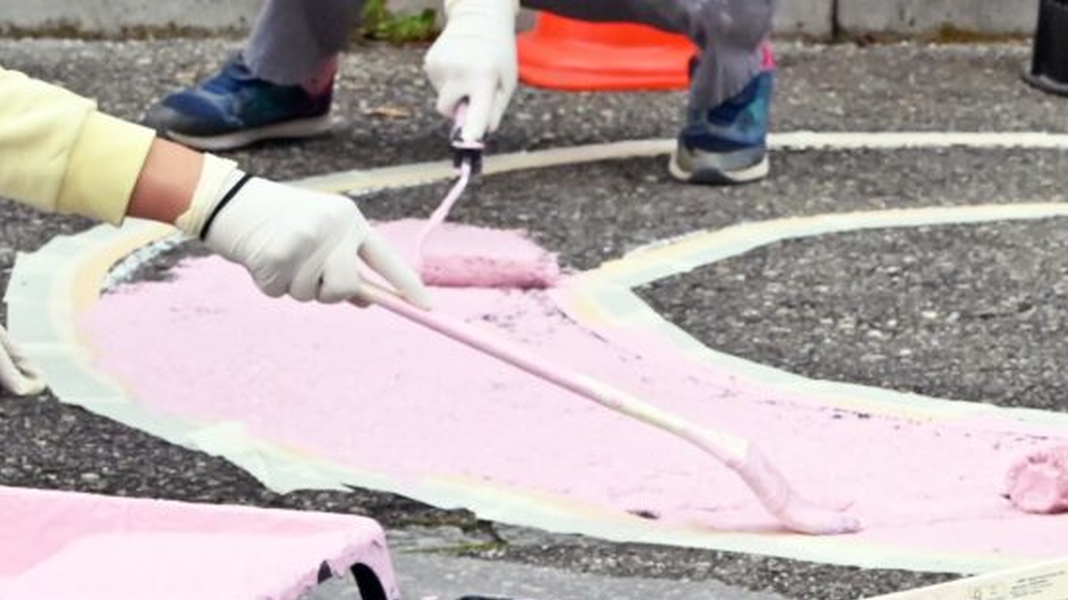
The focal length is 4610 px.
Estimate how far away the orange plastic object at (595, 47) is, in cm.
978.8
